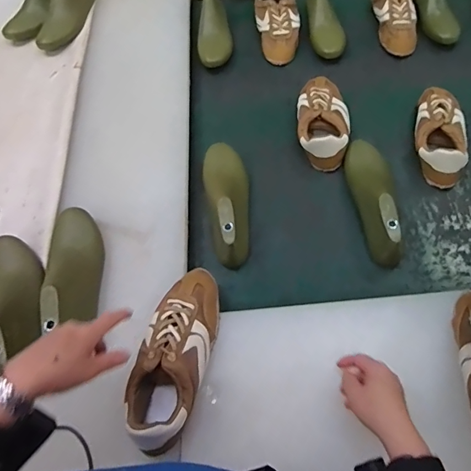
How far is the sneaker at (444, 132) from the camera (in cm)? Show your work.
Edge pixels: (436, 86), (442, 189)
Physical size across the view ≈ 19.5 cm
Size in the image = √((442 − 436)² + (189 − 86)²) = 103 px
Focal length ≈ 420 px
Distance from the camera = focal length × physical size ÷ size in the image = 420 × 19.5 ÷ 103 = 79.5 cm
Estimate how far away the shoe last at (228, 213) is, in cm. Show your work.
Edge pixels: (219, 142), (240, 266)
Physical size across the view ≈ 21.9 cm
Size in the image = √((240 − 219)² + (266 − 142)²) = 126 px
Distance from the camera = focal length × physical size ÷ size in the image = 420 × 21.9 ÷ 126 = 73.0 cm
